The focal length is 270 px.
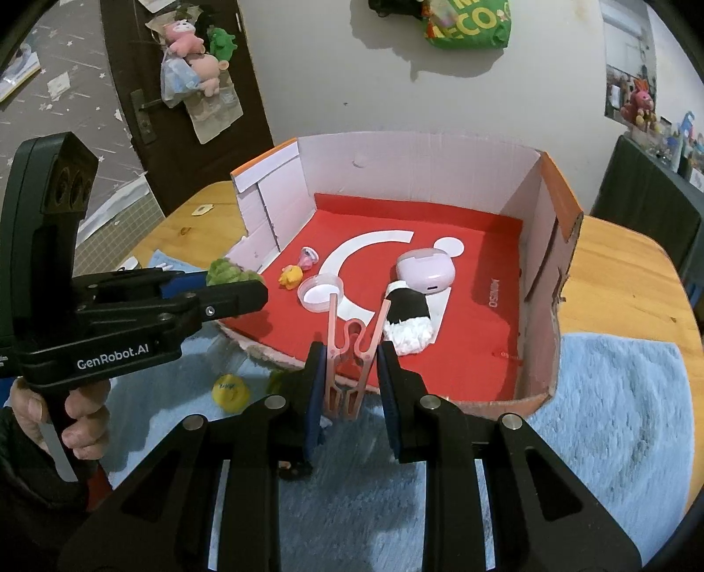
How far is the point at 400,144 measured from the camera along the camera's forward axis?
25.6 centimetres

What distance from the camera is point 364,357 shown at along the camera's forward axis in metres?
0.114

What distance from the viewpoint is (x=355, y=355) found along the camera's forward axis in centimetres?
11.8

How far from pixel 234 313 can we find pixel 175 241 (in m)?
0.381

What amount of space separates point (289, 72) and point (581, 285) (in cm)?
152.3

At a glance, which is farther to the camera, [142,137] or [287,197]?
[142,137]

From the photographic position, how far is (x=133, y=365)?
0.074m

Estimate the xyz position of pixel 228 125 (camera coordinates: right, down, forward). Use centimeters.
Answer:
(-63.6, -81.3, 114.6)

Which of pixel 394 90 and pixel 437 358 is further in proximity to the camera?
pixel 394 90

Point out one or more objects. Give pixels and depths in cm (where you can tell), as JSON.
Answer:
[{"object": "pink clothespin", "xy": [349, 352], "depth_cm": 12.4}, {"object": "green scrap", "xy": [276, 380]}, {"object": "blue fluffy towel", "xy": [616, 417]}]

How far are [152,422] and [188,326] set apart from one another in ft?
0.538

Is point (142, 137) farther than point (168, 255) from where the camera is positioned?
Yes

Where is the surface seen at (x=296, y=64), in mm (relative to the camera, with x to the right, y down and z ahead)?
(-273, -1109, 1046)

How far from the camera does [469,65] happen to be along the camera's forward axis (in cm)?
75.4

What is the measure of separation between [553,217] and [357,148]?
21.2 centimetres

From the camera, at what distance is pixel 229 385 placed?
0.183m

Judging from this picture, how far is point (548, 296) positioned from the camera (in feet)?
0.495

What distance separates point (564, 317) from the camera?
188 millimetres
